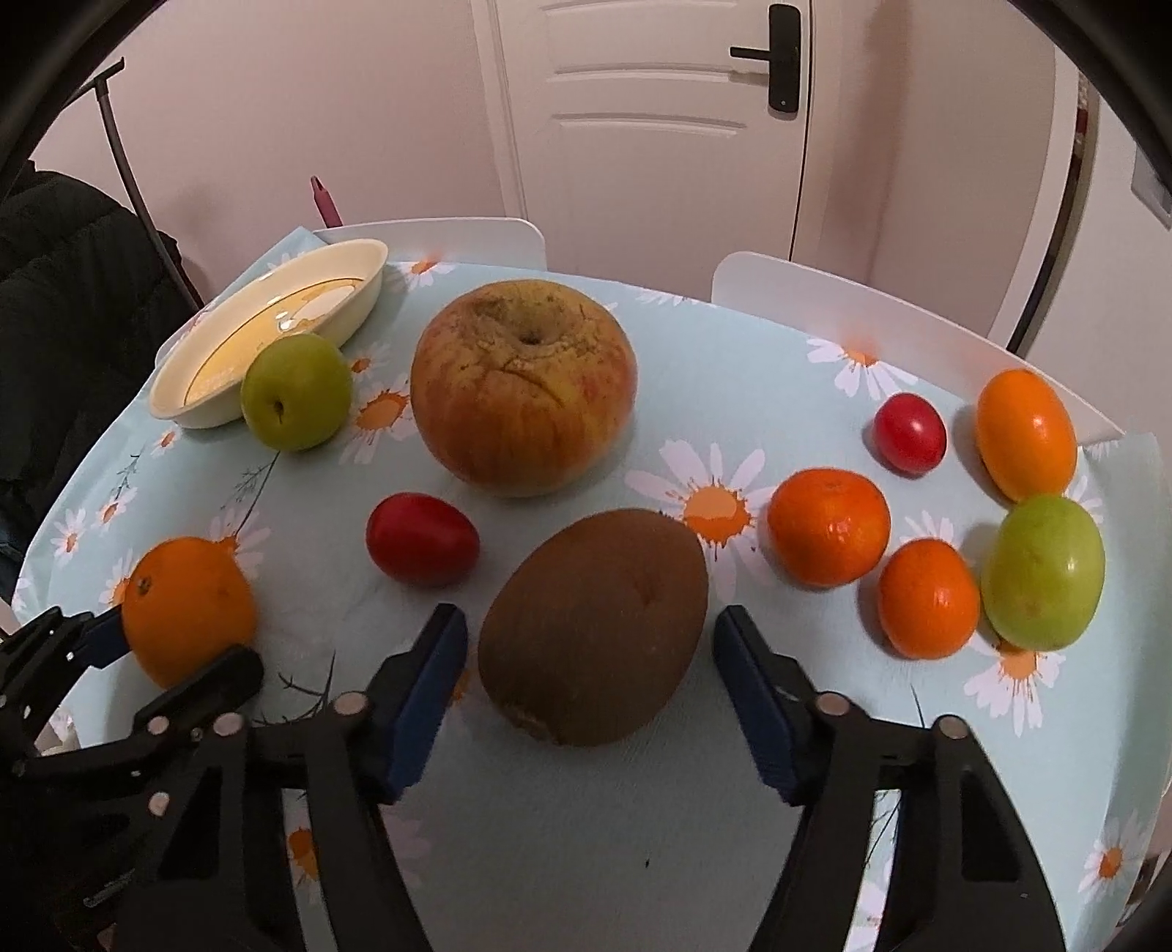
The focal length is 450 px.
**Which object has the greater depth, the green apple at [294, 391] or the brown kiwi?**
green apple

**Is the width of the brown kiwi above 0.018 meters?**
Yes.

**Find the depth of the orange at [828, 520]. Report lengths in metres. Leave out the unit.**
0.108

